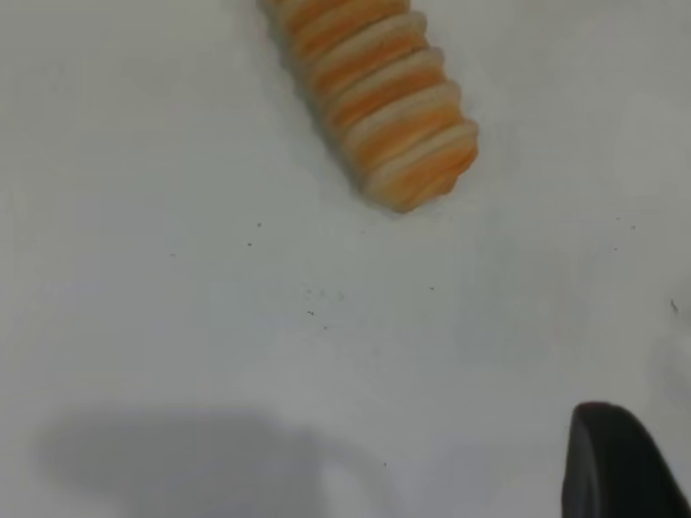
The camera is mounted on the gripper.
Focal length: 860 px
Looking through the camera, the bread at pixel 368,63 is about 0.379 m away.
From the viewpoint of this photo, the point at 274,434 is 0.380 m away.
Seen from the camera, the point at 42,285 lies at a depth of 0.376 m.
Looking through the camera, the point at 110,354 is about 0.375 m away.
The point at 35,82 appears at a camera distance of 0.392 m.
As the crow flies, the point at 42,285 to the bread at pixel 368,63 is 0.171 m.
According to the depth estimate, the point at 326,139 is 0.410 m from the camera.
